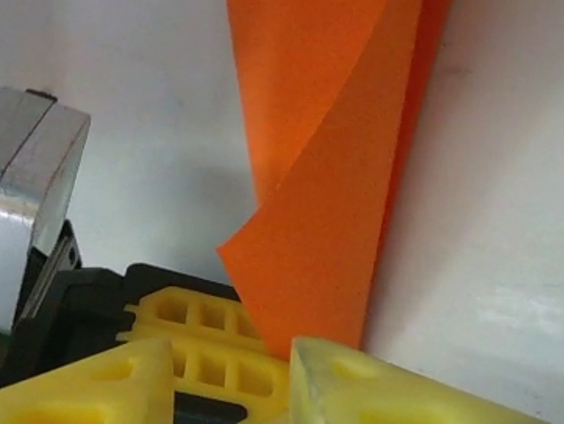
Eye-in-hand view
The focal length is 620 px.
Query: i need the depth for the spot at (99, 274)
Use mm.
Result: 181
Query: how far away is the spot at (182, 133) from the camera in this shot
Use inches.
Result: 8.5
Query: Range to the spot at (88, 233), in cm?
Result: 30.6
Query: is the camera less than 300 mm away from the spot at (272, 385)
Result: Yes
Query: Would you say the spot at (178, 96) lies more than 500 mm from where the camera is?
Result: No
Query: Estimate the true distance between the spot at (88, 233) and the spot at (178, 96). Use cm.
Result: 12.6
